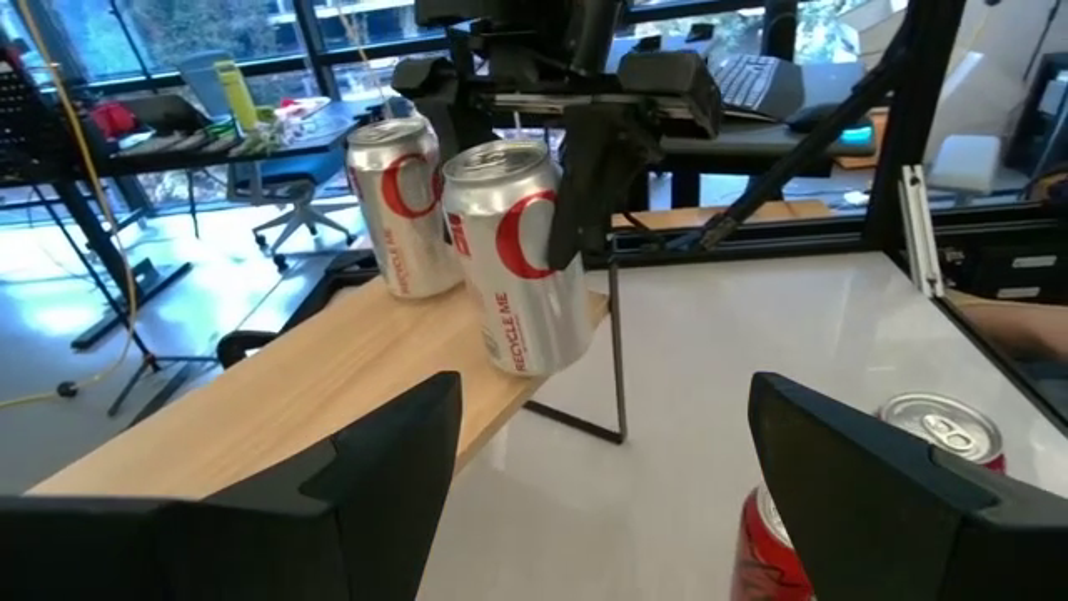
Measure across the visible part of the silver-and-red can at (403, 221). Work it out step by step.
Real size ~ 12.5 cm
Edges: (385, 120), (418, 297)
Size in the image = sqrt((418 - 385)**2 + (297 - 120)**2) = 180 px
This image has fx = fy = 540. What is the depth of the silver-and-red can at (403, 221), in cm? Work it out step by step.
Depth = focal length * real size / size in the image = 540 * 12.5 / 180 = 37.5 cm
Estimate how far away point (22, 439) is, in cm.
187.5
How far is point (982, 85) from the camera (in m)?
2.811
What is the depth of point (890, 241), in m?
0.667
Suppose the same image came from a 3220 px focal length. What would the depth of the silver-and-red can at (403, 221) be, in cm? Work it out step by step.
Depth = focal length * real size / size in the image = 3220 * 12.5 / 180 = 223.6 cm
